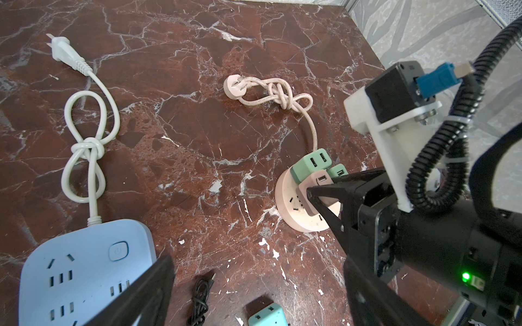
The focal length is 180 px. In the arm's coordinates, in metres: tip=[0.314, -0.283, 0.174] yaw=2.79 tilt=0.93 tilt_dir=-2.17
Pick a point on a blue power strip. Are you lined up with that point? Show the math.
Blue power strip: at (84, 253)
Spot straight below the gripper: (218, 257)
Gap right in the image ≈ -0.130 m
Gap up in the image ≈ 0.007 m
Image right, in the arm's axes = (cos(yaw), sin(yaw)) = (cos(2.79), sin(2.79)) = (-0.939, 0.344)
Image up, in the arm's axes = (-sin(yaw), cos(yaw)) = (-0.344, -0.939)
Move = gap right × image right + gap up × image up = -0.130 × (-0.939, 0.344) + 0.007 × (-0.344, -0.939) = (0.120, -0.051) m
Target = tip + move = (0.314, -0.283) + (0.120, -0.051) = (0.434, -0.334) m
Length of the move = √(0.120² + (-0.051)²) = 0.130 m
Lined up (within 0.02 m)? 0.130 ≥ 0.02, so no
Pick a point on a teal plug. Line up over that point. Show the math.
Teal plug: at (267, 314)
Spot straight below the gripper: (218, 257)
Gap right in the image ≈ 0.059 m
Gap up in the image ≈ -0.056 m
Image right, in the arm's axes = (cos(yaw), sin(yaw)) = (cos(2.79), sin(2.79)) = (-0.939, 0.344)
Image up, in the arm's axes = (-sin(yaw), cos(yaw)) = (-0.344, -0.939)
Move = gap right × image right + gap up × image up = 0.059 × (-0.939, 0.344) + (-0.056) × (-0.344, -0.939) = (-0.036, 0.073) m
Target = tip + move = (0.314, -0.283) + (-0.036, 0.073) = (0.278, -0.210) m
Length of the move = √((-0.036)² + 0.073²) = 0.081 m
Lined up before the move (within 0.02 m)? 0.081 ≥ 0.02, so no
